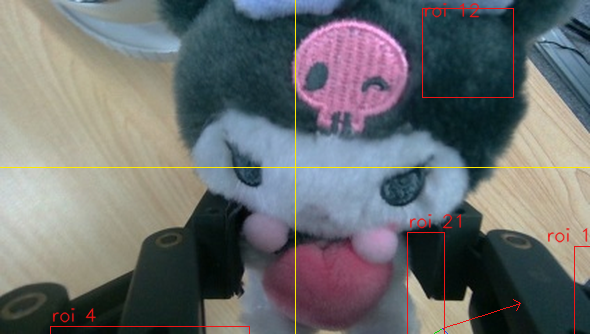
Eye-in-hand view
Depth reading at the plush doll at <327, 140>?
65 mm.

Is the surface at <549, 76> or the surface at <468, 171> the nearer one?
The surface at <468, 171>.

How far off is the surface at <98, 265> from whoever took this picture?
201 mm.

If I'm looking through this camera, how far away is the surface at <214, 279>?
76 mm.

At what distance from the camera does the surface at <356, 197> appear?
68 mm.

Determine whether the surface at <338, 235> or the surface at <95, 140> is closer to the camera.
The surface at <338, 235>.

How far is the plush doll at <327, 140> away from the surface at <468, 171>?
30 mm.

